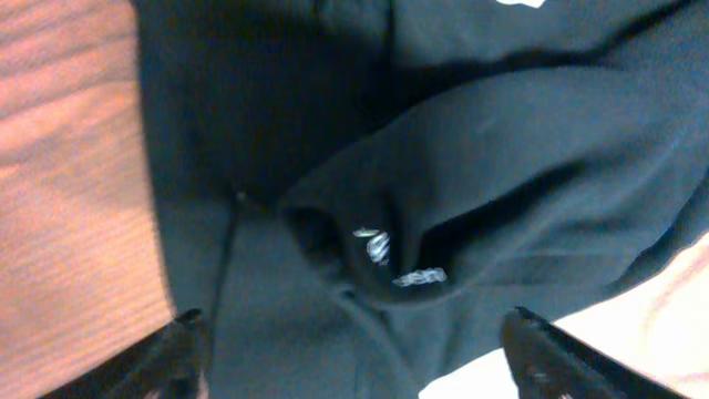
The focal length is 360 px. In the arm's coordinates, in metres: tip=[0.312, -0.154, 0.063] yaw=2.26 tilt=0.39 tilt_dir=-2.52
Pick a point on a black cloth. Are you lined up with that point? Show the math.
Black cloth: at (476, 128)
Going straight down, the gripper lands at: (351, 278)
Offset right in the picture: about 0.045 m
Offset up in the picture: about 0.058 m
Picture right, in the arm's axes = (cos(yaw), sin(yaw)) = (cos(2.26), sin(2.26)) = (-0.636, 0.772)
Picture up, in the arm's axes = (-sin(yaw), cos(yaw)) = (-0.772, -0.636)
Move = offset right * picture right + offset up * picture up = 0.045 * (-0.636, 0.772) + 0.058 * (-0.772, -0.636) = (-0.073, -0.002) m
Target = tip + move = (0.312, -0.154) + (-0.073, -0.002) = (0.239, -0.156) m
Length of the move = sqrt((-0.073)^2 + (-0.002)^2) = 0.073 m
Lined up (within 0.02 m)? 0.073 >= 0.02, so no
